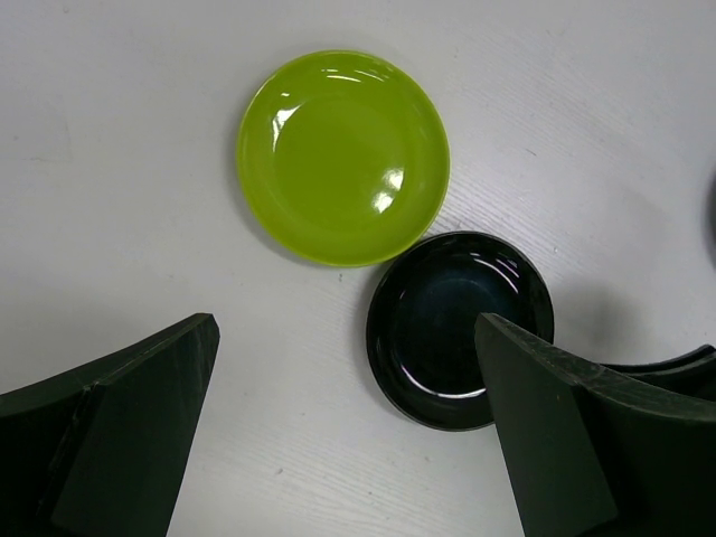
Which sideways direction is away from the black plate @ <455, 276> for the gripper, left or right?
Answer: left
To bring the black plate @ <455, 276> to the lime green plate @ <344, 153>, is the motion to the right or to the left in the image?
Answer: left
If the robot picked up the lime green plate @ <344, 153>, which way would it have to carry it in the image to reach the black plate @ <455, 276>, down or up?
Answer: down
